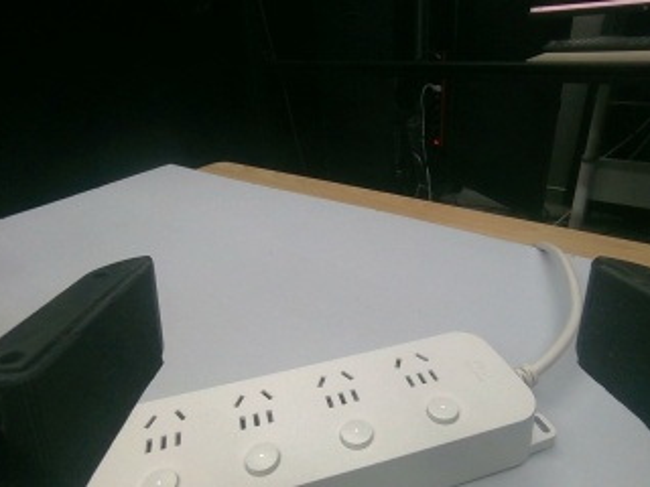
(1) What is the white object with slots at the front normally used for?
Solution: Powering several electrical devices
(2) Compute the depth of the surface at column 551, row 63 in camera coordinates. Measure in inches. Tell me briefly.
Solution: Looking through the camera, the surface at column 551, row 63 is about 40 inches away.
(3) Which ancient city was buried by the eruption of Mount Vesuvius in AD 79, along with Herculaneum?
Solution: Pompeii
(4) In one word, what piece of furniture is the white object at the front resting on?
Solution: Table
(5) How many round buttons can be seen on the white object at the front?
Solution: There are four round buttons.
